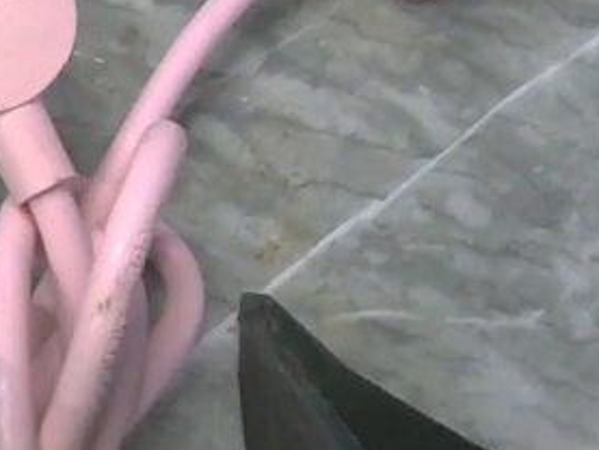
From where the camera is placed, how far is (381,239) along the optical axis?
203 mm

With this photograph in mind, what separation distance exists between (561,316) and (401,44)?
6.7cm

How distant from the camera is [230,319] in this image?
0.19 metres

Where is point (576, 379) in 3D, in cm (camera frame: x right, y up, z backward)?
(5.5, -3.2, -20.8)

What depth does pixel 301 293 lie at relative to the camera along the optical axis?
196 millimetres

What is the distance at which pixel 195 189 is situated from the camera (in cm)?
19.5

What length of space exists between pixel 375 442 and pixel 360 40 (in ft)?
0.45

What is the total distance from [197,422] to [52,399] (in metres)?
0.05

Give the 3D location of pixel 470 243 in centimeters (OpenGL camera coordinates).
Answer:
(3.5, -0.4, -20.8)

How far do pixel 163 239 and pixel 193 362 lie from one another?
26 mm

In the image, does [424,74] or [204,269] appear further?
[424,74]

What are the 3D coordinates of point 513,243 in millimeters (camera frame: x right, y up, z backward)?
(44, -4, -211)

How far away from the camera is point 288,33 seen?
0.683 feet

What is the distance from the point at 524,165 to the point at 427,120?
0.076 ft

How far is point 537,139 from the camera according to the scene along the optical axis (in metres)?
0.22

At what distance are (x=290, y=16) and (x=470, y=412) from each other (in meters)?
0.09

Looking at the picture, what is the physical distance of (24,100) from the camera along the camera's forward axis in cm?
14.3

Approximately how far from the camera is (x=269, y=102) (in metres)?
0.20

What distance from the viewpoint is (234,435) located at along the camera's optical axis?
18.7 cm
